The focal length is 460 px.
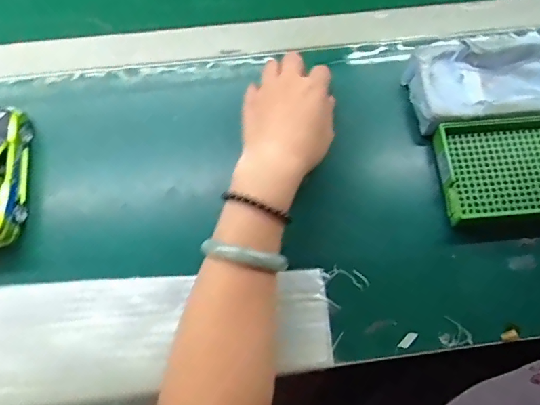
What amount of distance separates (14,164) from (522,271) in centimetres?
44.6

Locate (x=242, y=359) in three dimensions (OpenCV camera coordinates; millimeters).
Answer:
(-20, 118, 351)

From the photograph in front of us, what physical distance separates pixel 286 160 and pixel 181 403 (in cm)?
19.3

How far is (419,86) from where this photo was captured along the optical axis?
41.7 cm

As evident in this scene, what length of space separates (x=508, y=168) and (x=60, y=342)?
15.78 inches

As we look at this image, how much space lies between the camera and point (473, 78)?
1.392 ft

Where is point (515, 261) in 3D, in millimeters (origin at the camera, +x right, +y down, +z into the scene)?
(211, 51, 389)

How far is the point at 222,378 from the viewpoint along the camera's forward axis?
1.137 feet

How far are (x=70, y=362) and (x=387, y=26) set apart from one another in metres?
0.435

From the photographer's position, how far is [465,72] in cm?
42.5

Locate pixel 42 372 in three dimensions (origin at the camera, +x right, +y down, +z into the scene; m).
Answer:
(-0.174, 0.131, 0.366)

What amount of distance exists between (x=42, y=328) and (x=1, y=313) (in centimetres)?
3.6

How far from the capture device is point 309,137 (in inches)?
14.34

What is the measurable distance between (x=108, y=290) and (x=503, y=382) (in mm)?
297

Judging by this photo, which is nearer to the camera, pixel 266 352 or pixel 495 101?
pixel 266 352

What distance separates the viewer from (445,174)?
40.1cm

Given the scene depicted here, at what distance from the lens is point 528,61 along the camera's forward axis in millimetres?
428

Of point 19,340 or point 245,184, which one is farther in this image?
point 19,340

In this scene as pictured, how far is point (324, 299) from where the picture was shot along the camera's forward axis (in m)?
0.381

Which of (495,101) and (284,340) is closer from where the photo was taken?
(284,340)

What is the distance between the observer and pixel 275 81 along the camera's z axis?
392 mm
